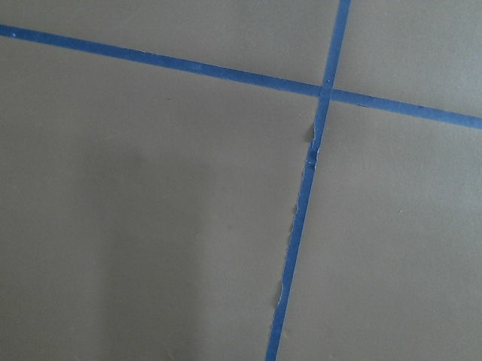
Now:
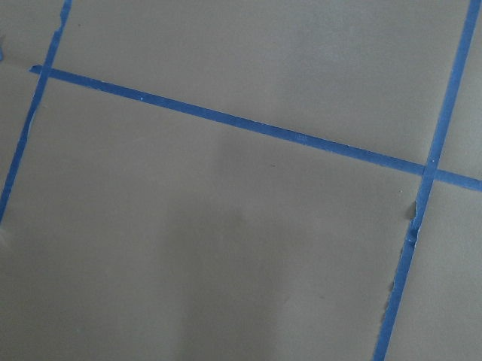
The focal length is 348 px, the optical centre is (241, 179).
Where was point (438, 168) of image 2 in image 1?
[334, 87]
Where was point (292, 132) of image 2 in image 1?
[185, 61]
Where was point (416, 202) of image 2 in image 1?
[314, 124]
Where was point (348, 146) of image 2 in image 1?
[244, 72]
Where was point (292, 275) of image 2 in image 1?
[199, 209]
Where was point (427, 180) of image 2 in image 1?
[324, 101]
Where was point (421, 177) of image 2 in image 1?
[318, 98]
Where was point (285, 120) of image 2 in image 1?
[177, 48]
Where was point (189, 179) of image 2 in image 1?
[80, 121]
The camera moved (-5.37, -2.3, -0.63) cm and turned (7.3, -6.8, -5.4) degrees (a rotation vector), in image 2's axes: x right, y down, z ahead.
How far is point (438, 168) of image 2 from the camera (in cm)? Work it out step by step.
In image 1: (334, 87)
Lens distortion: small
With the camera's turn undone = (334, 87) rotated by (-7.3, 6.8, 5.4) degrees = (384, 142)
Disparity in x = 384 − 438 = -54 px
Pixels from centre = 384 − 241 = 143 px
Depth = (focal length × move right − pixels from centre × move ahead) / disparity = (348 × (-5.37) − 143 × (-0.63)) / (-54) = (-1868.76 − (-90.09)) / (-54) = -1778.67 / (-54) = 32.9 cm
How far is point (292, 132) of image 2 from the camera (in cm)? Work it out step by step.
In image 1: (185, 61)
Lens distortion: small
With the camera's turn undone = (185, 61) rotated by (-7.3, 6.8, 5.4) degrees = (237, 107)
Disparity in x = 237 − 292 = -55 px
Pixels from centre = 237 − 241 = -4 px
Depth = (focal length × move right − pixels from centre × move ahead) / disparity = (348 × (-5.37) − (-4) × (-0.63)) / (-55) = (-1868.76 − 2.52) / (-55) = -1871.28 / (-55) = 34.0 cm
